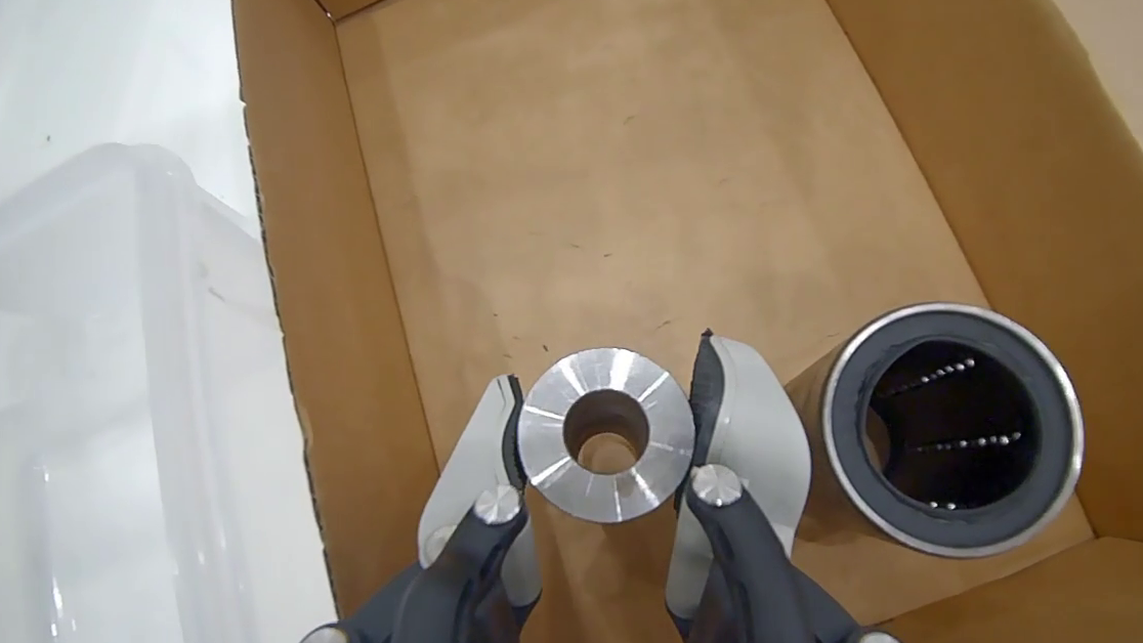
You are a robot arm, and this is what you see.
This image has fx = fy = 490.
Measured side to side, is the polished steel cylinder at x=943, y=422 larger than 1in?
Yep
Tell me the distance from the viewpoint to the polished steel cylinder at x=943, y=422. Tell me briefly.
It's roughly 4.9in from the lens.
